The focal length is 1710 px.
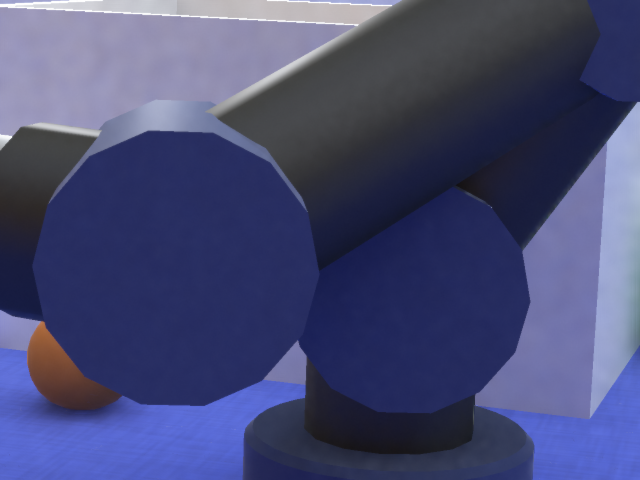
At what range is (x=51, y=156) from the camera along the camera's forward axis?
68.9cm

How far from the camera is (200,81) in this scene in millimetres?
1038

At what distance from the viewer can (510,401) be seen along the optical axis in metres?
1.006

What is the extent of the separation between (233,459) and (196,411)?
0.301ft

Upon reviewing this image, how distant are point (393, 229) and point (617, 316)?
1.136ft

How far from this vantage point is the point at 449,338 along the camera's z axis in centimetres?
76.9

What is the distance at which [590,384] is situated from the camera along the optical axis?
0.989 metres

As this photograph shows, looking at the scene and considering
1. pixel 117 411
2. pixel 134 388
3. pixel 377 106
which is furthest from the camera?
pixel 117 411

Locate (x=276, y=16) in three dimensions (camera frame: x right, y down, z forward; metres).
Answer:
(-0.034, -0.173, 1.322)

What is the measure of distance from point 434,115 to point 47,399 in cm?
36.0

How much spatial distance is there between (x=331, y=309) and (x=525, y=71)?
0.136 metres

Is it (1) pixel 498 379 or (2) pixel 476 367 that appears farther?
(1) pixel 498 379

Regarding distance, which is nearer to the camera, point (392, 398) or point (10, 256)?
point (10, 256)

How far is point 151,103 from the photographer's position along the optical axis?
74.2 centimetres

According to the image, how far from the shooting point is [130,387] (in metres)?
0.654

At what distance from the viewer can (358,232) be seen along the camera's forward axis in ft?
2.332

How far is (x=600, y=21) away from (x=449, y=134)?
0.299ft

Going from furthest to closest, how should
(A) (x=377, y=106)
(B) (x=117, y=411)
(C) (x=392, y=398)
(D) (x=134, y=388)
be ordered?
(B) (x=117, y=411) → (C) (x=392, y=398) → (A) (x=377, y=106) → (D) (x=134, y=388)

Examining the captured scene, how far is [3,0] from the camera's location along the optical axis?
15.969 ft

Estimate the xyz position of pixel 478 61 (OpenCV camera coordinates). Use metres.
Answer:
(0.067, -0.075, 0.722)

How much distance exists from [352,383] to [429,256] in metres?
0.067

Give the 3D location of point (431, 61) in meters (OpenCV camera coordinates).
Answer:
(0.047, -0.075, 0.716)
